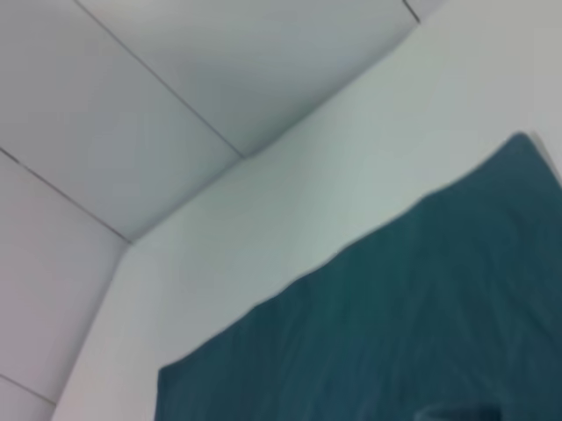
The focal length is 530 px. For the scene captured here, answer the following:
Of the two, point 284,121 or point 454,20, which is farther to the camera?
point 284,121

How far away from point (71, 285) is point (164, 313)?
306mm

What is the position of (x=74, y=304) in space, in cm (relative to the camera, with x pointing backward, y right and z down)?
(-102.9, -40.6, 17.7)

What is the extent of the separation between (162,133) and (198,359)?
477mm

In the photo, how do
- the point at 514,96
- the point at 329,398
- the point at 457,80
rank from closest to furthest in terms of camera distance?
1. the point at 329,398
2. the point at 514,96
3. the point at 457,80

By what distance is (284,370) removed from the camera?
0.54m

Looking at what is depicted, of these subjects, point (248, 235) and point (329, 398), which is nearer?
point (329, 398)

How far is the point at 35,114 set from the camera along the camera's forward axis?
0.97 metres

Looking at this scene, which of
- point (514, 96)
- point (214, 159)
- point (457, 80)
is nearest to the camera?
point (514, 96)

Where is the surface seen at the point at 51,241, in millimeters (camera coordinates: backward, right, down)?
(-1042, -456, 56)

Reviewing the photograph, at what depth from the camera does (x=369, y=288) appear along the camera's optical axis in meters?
0.52

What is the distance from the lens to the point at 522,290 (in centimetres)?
39.6

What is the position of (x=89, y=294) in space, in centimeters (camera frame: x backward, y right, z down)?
(-106.4, -39.1, 16.2)

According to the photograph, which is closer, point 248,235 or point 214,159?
point 248,235

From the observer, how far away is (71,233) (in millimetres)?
1081

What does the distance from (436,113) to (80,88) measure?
24.53 inches

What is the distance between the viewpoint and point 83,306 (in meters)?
1.04

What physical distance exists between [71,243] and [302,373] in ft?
2.36

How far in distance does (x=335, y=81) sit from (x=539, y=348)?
0.64 m

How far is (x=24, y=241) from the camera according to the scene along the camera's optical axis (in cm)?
100.1

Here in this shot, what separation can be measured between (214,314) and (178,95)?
16.54 inches

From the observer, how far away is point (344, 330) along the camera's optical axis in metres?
0.51

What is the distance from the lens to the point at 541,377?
1.135 feet
